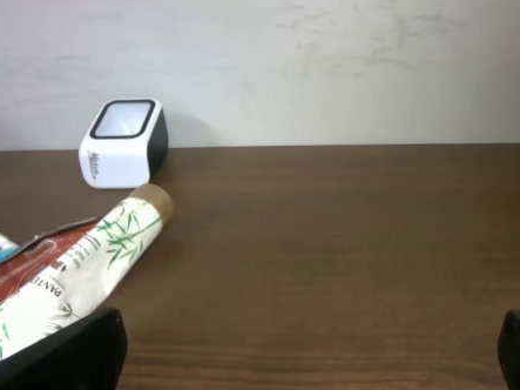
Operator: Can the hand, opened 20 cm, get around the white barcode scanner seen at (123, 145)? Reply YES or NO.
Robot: YES
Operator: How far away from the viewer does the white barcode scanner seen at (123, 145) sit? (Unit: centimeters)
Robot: 49.1 cm
